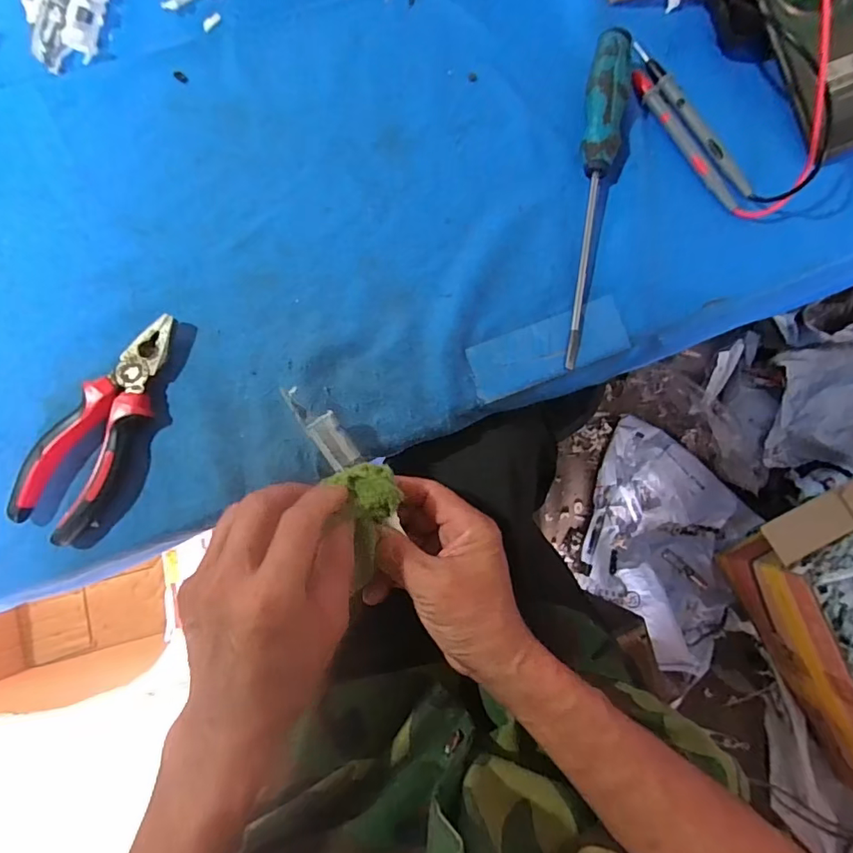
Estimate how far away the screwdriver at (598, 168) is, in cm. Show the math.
Opposite edges: (600, 35), (573, 368)
True size across the view ≈ 24.1 cm
Size in pixels = √((600 - 573)² + (368 - 35)²) = 334 px
Focal length ≈ 510 px
Distance = focal length × true size / size in pixels = 510 × 24.1 / 334 = 36.8 cm
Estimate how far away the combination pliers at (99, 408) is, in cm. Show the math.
Opposite edges: (174, 318), (50, 541)
True size across the view ≈ 17.1 cm
Size in pixels = √((174 - 50)² + (541 - 318)²) = 255 px
Distance = focal length × true size / size in pixels = 510 × 17.1 / 255 = 34.2 cm
